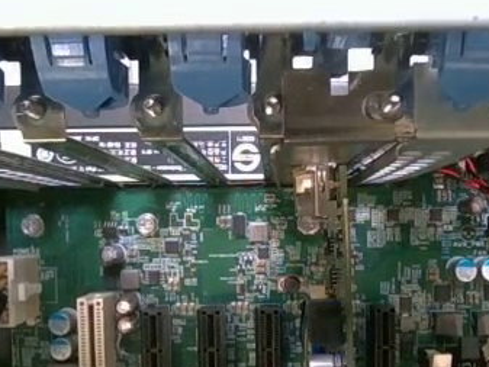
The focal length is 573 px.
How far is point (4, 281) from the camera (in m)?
0.18
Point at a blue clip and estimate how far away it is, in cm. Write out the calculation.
Position in the image: (198, 63)
Opposite edges: (169, 75), (247, 69)
Apparent size = √((247 − 169)² + (75 − 69)²) = 78 px
True size ≈ 1.2 cm
Depth = focal length × true size / apparent size = 573 × 1.2 / 78 = 8.8 cm
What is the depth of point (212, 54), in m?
0.08
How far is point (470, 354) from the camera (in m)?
0.20
